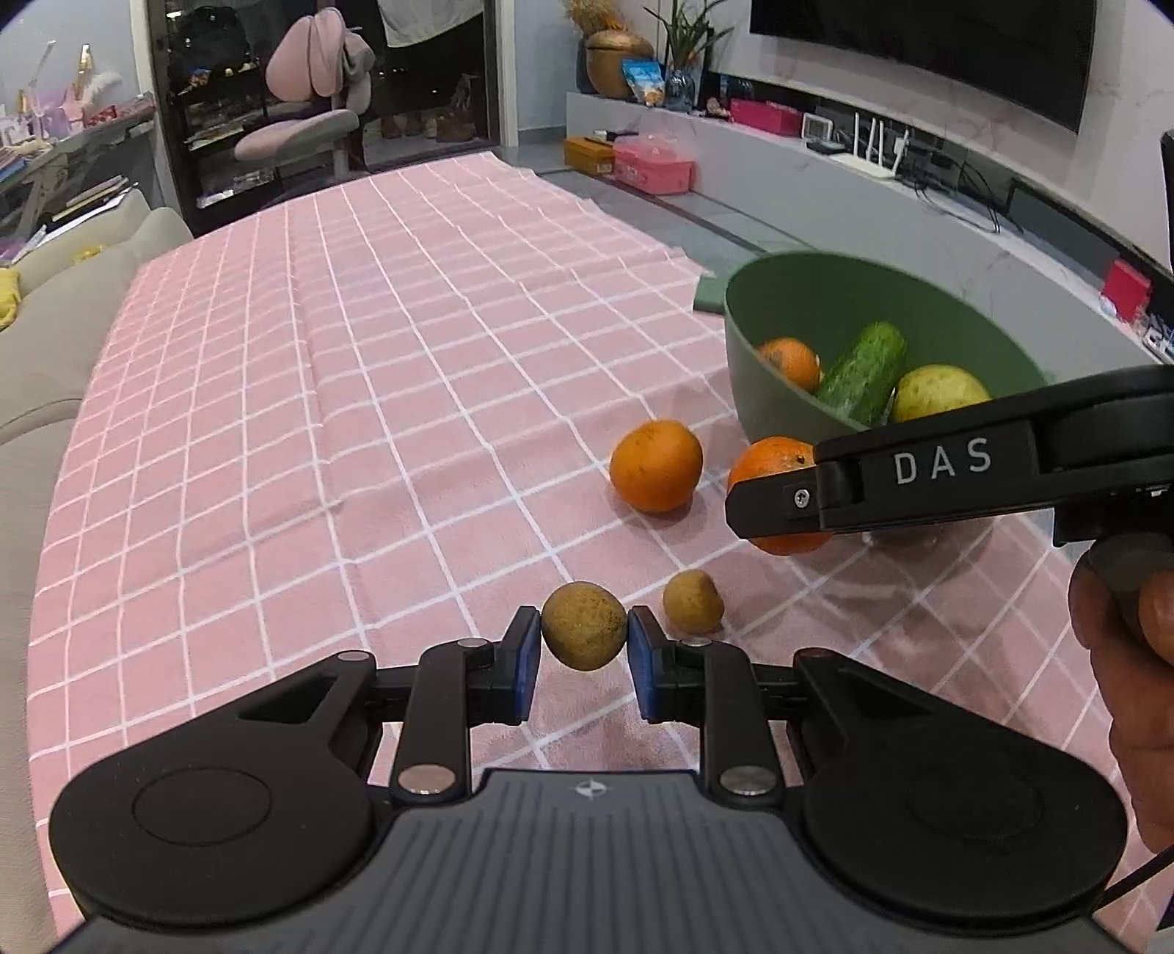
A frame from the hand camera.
From the big yellow-green fruit seen at 935,389, in which camera directions and by how much does the orange seen at 654,468 lie? Left/right, up/down, forward/back please.
[A] 6 in to the left / 2 in up / 0 in back
[B] 6 in to the left / 2 in down / 0 in back
[C] 6 in to the right / 2 in up / 0 in back
[D] 6 in to the right / 2 in down / 0 in back
B

Hey, can you tell me if the orange seen at 654,468 is narrower than 3 in?
[A] No
[B] Yes
B

the move from the orange seen at 654,468 to the cucumber seen at 858,385 in camera left/right, up/down, forward/back?
[A] 4 in to the left / 2 in up / 1 in forward
[B] 4 in to the left / 2 in down / 1 in forward
[C] 4 in to the right / 2 in up / 1 in forward
[D] 4 in to the right / 2 in down / 1 in forward
C

In the wrist camera image, does the cucumber need to be moved right or left to be at the pink checked cloth seen at 352,419?
[A] left
[B] right
A

